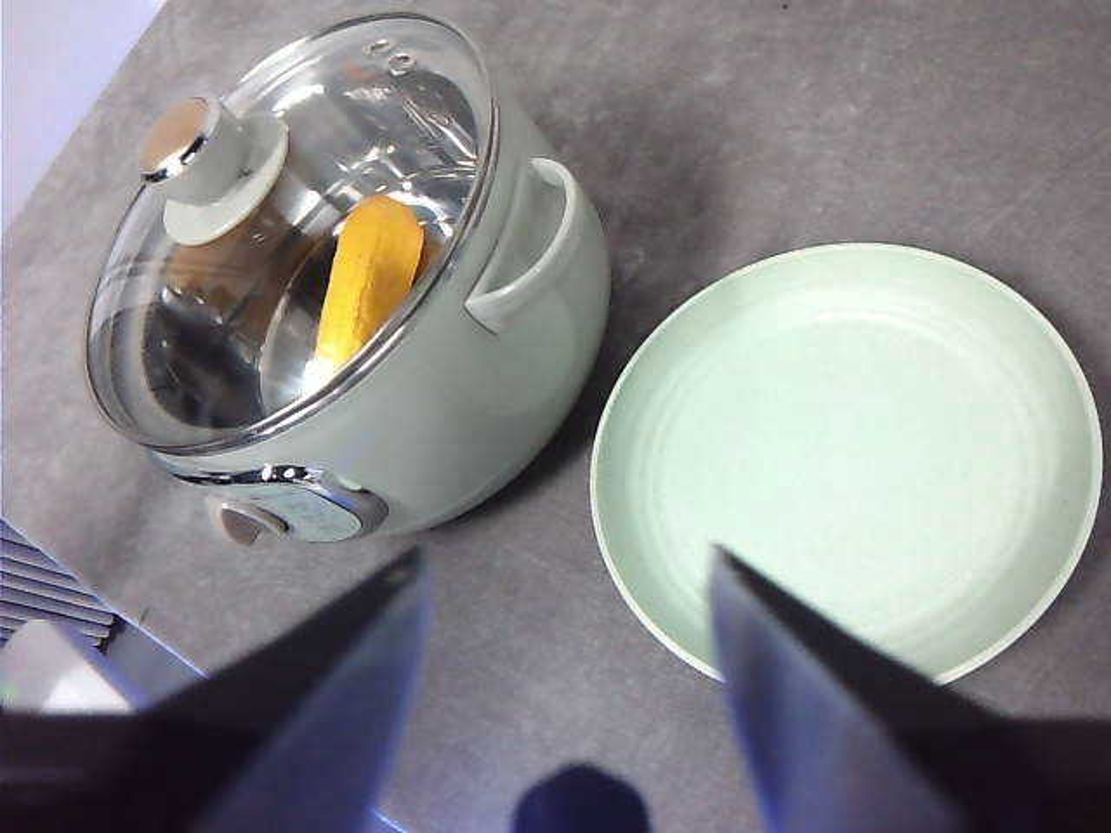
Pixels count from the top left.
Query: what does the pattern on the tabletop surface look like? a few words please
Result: mottled, cloudy grey
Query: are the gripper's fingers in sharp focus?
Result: no, the gripper fingers at the bottom look blurry.
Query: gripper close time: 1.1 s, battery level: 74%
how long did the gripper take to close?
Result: the gripper took 1.1 s to close.
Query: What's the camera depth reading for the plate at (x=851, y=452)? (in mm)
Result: 339 millimetres.
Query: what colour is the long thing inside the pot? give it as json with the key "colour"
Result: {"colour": "yellow-orange"}
